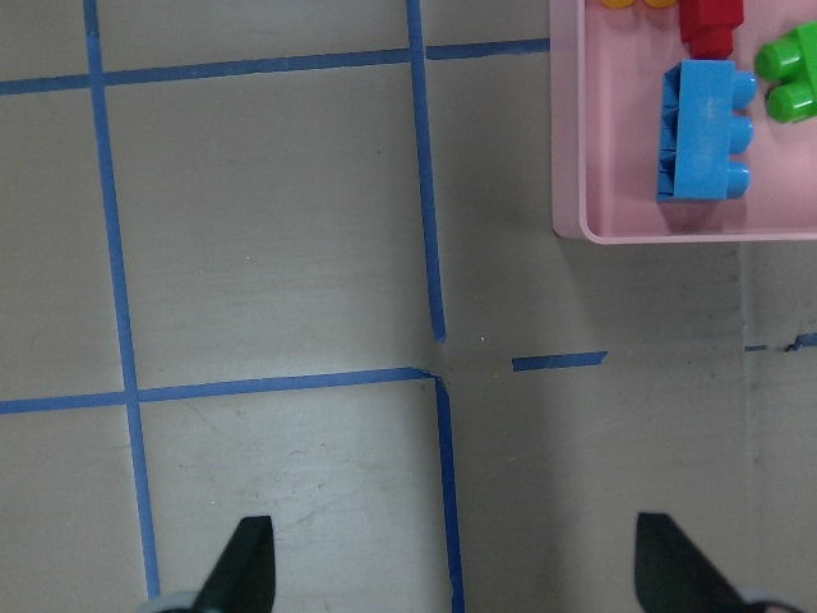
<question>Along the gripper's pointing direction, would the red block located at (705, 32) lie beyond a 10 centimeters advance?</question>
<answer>yes</answer>
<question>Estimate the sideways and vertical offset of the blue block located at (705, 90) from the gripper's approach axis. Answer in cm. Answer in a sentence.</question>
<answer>The alignment correction needed for the blue block located at (705, 90) in the end effector's frame is 19.4 centimeters right and 18.4 centimeters up.</answer>
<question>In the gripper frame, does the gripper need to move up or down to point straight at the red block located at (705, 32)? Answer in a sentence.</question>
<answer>To aim directly at the red block located at (705, 32), the end effector must shift, in its own frame, up.</answer>
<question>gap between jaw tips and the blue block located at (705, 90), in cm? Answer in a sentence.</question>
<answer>From the end effector fingertips to the blue block located at (705, 90) it is 38.3 centimeters.</answer>
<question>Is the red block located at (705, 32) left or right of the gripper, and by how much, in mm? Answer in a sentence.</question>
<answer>With respect to the gripper tips, the lateral displacement of the red block located at (705, 32) is 199 millimeters right.</answer>
